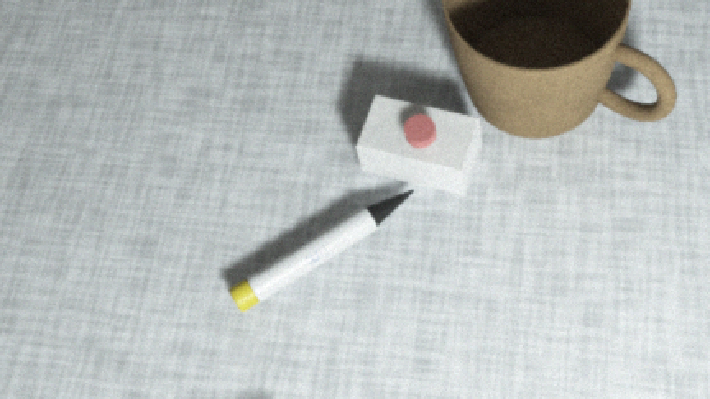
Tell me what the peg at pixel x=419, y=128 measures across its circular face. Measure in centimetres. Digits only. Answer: 1.7
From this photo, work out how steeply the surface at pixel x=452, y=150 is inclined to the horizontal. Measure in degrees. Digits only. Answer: 0
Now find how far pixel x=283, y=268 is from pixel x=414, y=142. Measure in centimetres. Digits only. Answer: 9.7
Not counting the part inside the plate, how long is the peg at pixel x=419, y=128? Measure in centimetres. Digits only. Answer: 0.8
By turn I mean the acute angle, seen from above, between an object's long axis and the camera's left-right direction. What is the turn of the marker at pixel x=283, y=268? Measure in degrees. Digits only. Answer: 31
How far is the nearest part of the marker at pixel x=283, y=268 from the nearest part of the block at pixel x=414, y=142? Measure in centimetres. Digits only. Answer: 0.7
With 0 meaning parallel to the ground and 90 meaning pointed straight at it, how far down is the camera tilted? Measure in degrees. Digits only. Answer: 64
